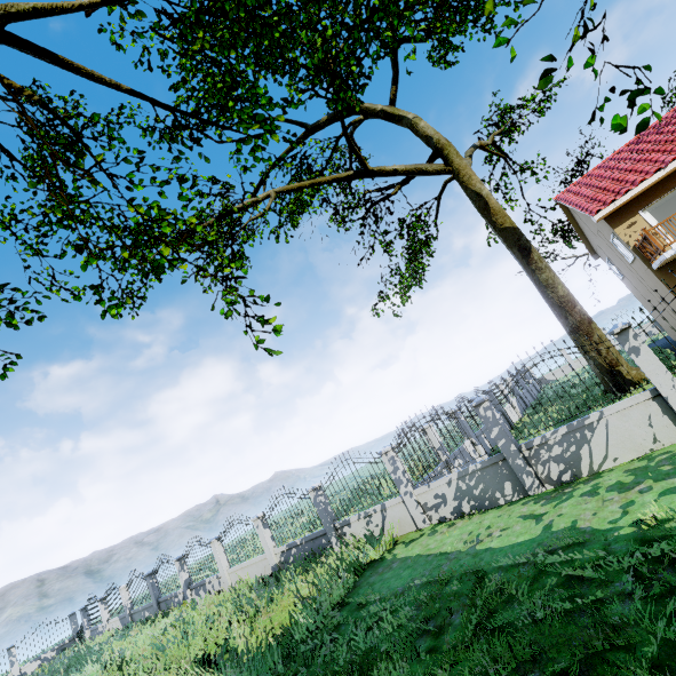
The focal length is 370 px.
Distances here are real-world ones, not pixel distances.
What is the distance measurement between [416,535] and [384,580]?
2.21 meters

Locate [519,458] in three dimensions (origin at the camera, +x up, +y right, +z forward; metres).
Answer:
(-2.80, 4.23, 8.68)

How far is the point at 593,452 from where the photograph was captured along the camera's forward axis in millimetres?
8002

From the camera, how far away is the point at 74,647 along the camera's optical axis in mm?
23001

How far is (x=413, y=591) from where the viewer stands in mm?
6509

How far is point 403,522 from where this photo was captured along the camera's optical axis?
10.5 meters

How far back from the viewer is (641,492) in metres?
5.82

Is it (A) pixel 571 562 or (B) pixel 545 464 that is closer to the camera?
(A) pixel 571 562

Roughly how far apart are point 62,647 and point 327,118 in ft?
122

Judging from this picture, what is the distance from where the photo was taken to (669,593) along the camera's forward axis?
3.61m

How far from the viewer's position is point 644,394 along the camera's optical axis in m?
7.49

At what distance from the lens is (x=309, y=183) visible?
1861cm

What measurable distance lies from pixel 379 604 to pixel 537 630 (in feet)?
11.0

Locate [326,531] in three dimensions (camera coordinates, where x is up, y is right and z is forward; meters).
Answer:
(-6.27, -0.39, 11.89)

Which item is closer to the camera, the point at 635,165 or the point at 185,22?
the point at 185,22

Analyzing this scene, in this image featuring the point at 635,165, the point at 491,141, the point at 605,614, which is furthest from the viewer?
the point at 491,141

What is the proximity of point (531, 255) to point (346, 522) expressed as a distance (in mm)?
12868

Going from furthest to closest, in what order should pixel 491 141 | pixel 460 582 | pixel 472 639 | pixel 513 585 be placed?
pixel 491 141 > pixel 460 582 > pixel 513 585 > pixel 472 639

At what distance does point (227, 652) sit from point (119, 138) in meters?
12.1

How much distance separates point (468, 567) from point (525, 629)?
7.84ft

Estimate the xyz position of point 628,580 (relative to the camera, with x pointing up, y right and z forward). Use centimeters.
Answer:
(-255, 304, 394)

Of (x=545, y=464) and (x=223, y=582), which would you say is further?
(x=223, y=582)

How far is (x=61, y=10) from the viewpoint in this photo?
6.75m
